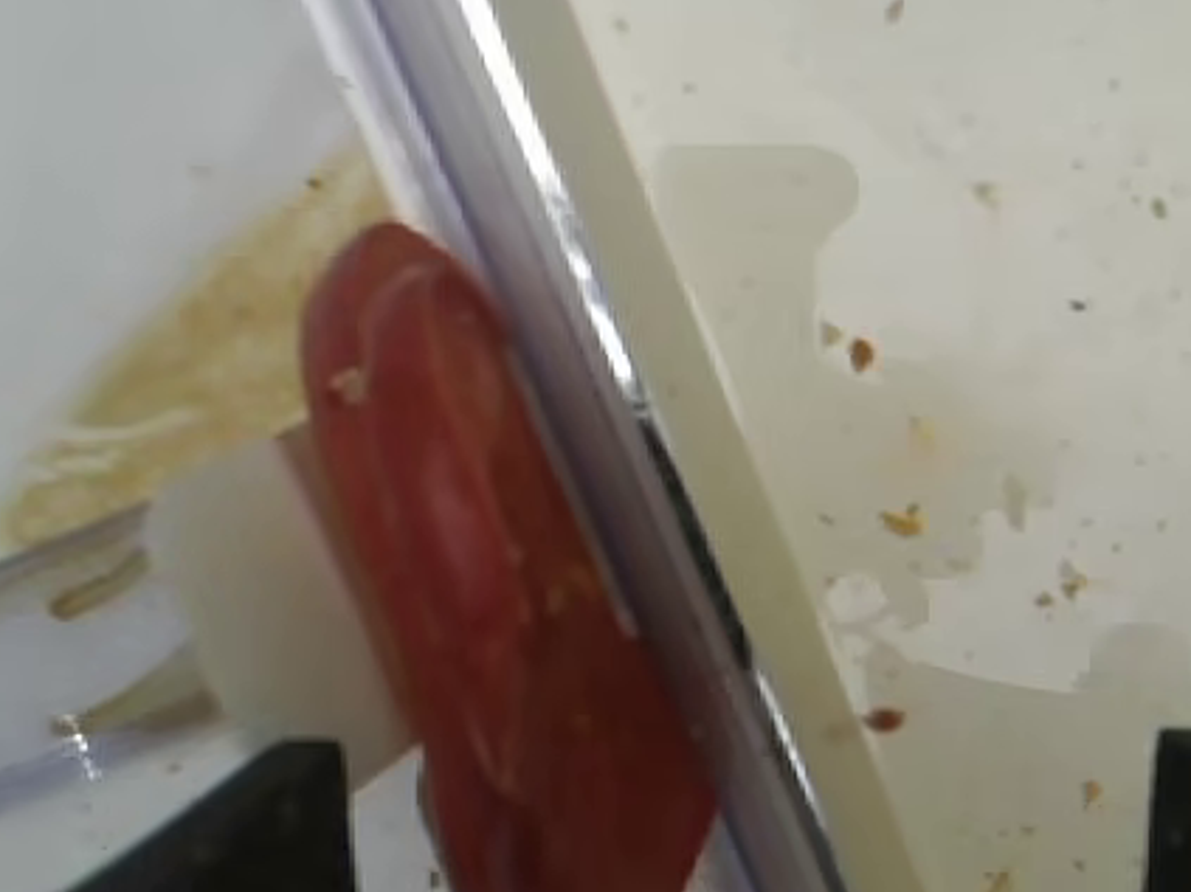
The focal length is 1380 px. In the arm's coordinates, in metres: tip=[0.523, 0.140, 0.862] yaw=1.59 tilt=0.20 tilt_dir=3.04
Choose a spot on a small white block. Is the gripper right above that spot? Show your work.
Small white block: at (268, 606)
Where the gripper would land: (730, 626)
Error right in the image ≈ -0.050 m
Error up in the image ≈ 0.013 m
Image right, in the arm's axes = (cos(yaw), sin(yaw)) = (cos(1.59), sin(1.59)) = (-0.019, 1.000)
Image up, in the arm's axes = (-sin(yaw), cos(yaw)) = (-1.000, -0.019)
Move = error right · image right + error up · image up = -0.050 · (-0.019, 1.000) + 0.013 · (-1.000, -0.019) = (-0.012, -0.050) m
Goal = tip + move = (0.523, 0.140) + (-0.012, -0.050) = (0.511, 0.090) m
Length of the move = √((-0.012)² + (-0.050)²) = 0.051 m
Lined up (within 0.02 m)? 0.051 ≥ 0.02, so no
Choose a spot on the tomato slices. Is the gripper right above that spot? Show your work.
Tomato slices: at (508, 642)
Where the gripper would land: (730, 626)
Error right in the image ≈ -0.025 m
Error up in the image ≈ 0.009 m
Image right, in the arm's axes = (cos(yaw), sin(yaw)) = (cos(1.59), sin(1.59)) = (-0.019, 1.000)
Image up, in the arm's axes = (-sin(yaw), cos(yaw)) = (-1.000, -0.019)
Move = error right · image right + error up · image up = -0.025 · (-0.019, 1.000) + 0.009 · (-1.000, -0.019) = (-0.009, -0.025) m
Goal = tip + move = (0.523, 0.140) + (-0.009, -0.025) = (0.514, 0.115) m
Length of the move = √((-0.009)² + (-0.025)²) = 0.027 m
Lined up (within 0.02 m)? 0.027 ≥ 0.02, so no
